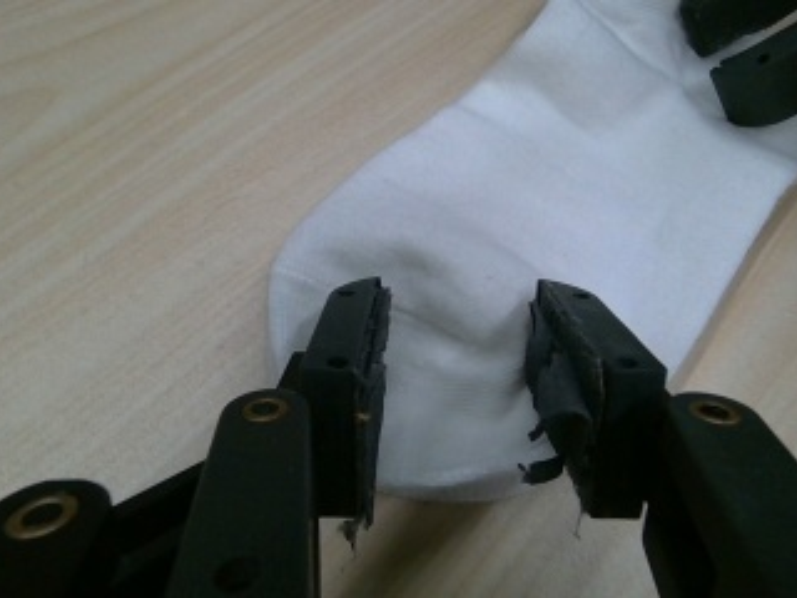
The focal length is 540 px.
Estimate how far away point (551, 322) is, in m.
0.093
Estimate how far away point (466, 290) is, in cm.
10.3
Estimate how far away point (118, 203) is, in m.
0.129
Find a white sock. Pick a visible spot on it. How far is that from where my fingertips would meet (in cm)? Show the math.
Where the fingertips would meet: pixel (459, 335), depth ≈ 11.4 cm
White sock: pixel (579, 180), depth ≈ 13.3 cm
Ahead = object depth - fingertip depth = 13.3 - 11.4 = 1.9 cm
Right of the fingertips ≈ 3.1 cm
Down from the fingertips ≈ -3.7 cm
Straight-line distance = √(ahead² + right² + down²) = √(1.9² + 3.1² + (-3.7)²) = 5.2 cm
